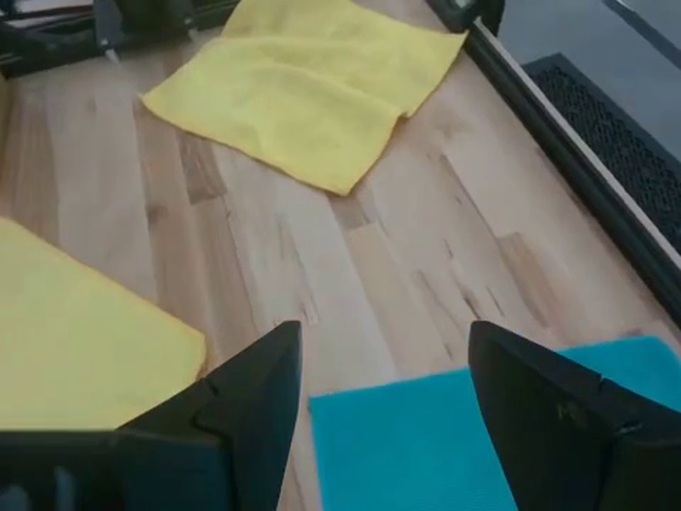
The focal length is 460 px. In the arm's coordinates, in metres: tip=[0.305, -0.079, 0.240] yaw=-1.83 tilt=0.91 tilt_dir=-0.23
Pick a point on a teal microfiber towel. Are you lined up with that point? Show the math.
Teal microfiber towel: at (405, 453)
Going straight down, the gripper lands at: (371, 474)
Error right in the image ~ 0.024 m
Error up in the image ~ 0.014 m
Image right, in the arm's axes = (cos(yaw), sin(yaw)) = (cos(-1.83), sin(-1.83)) = (-0.256, -0.967)
Image up, in the arm's axes = (-sin(yaw), cos(yaw)) = (0.967, -0.256)
Move = error right * image right + error up * image up = 0.024 * (-0.256, -0.967) + 0.014 * (0.967, -0.256) = (0.007, -0.027) m
New position = tip + move = (0.305, -0.079) + (0.007, -0.027) = (0.312, -0.106) m
Distance to move = sqrt(0.007**2 + (-0.027)**2) = 0.028 m
Lined up (within 0.02 m)? 0.028 >= 0.02, so no
